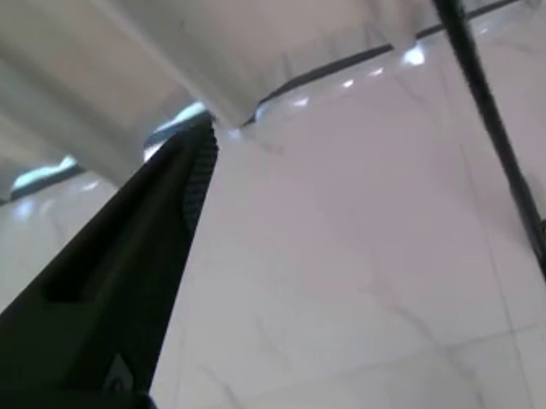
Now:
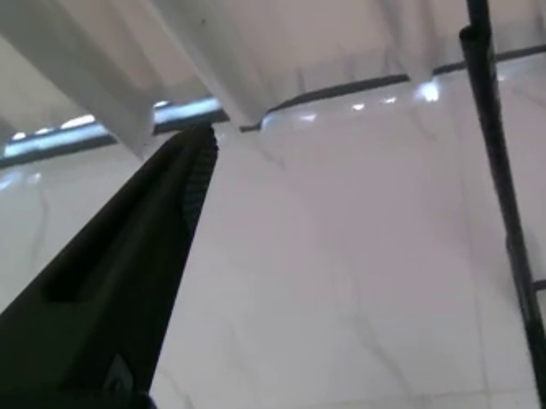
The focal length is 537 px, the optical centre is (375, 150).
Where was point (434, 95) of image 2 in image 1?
[419, 59]
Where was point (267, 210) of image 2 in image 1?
[274, 197]
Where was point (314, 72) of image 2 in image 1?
[299, 57]
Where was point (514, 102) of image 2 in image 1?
[495, 51]
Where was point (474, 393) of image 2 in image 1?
[500, 335]
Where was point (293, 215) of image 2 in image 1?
[300, 197]
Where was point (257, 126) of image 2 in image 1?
[251, 120]
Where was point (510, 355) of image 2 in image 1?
[530, 294]
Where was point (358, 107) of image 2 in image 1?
[348, 83]
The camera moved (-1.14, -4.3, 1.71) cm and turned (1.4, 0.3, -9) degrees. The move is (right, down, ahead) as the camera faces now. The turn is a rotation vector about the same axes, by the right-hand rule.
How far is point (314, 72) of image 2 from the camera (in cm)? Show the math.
In image 1: (299, 57)
Lens distortion: small
Corrected for the turn = (299, 57) rotated by (-1.4, -0.3, 9) degrees = (311, 59)
Disparity in y = 59 - 72 = -13 px
Pixels from centre = 59 - 150 = -91 px
Depth = (focal length · move down - pixels from centre · move ahead) / disparity = (537 · (-4.3) - (-91) · 1.71) / (-13) = (-2309.1 - (-155.61)) / (-13) = -2153.49 / (-13) = 165.7 cm
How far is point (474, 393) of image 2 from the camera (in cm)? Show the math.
In image 1: (500, 335)
Lens distortion: small
Corrected for the turn = (500, 335) rotated by (-1.4, -0.3, 9) degrees = (466, 367)
Disparity in y = 367 - 393 = -26 px
Pixels from centre = 367 - 150 = 217 px
Depth = (focal length · move down - pixels from centre · move ahead) / disparity = (537 · (-4.3) - 217 · 1.71) / (-26) = (-2309.1 - 371.07) / (-26) = -2680.17 / (-26) = 103.1 cm
